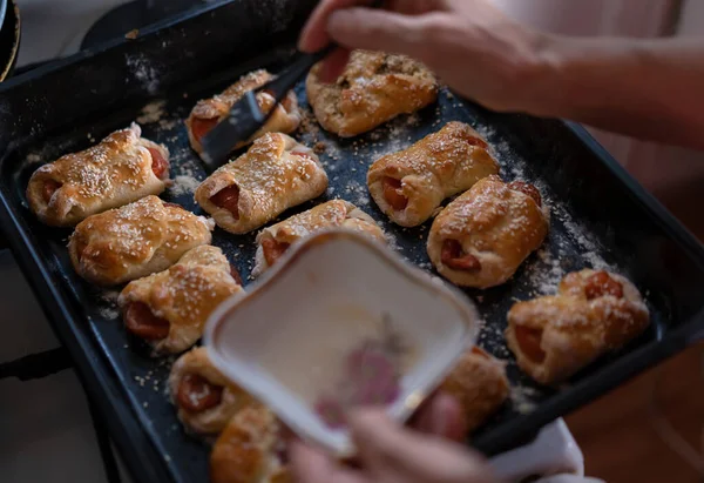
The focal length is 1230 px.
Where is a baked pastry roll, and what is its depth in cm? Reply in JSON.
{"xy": [135, 241], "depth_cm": 76.7}
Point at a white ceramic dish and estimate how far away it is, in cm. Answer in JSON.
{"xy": [333, 324], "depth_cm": 59.6}
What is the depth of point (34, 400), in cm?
73.7
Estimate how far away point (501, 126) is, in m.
0.835
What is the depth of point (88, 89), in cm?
83.7
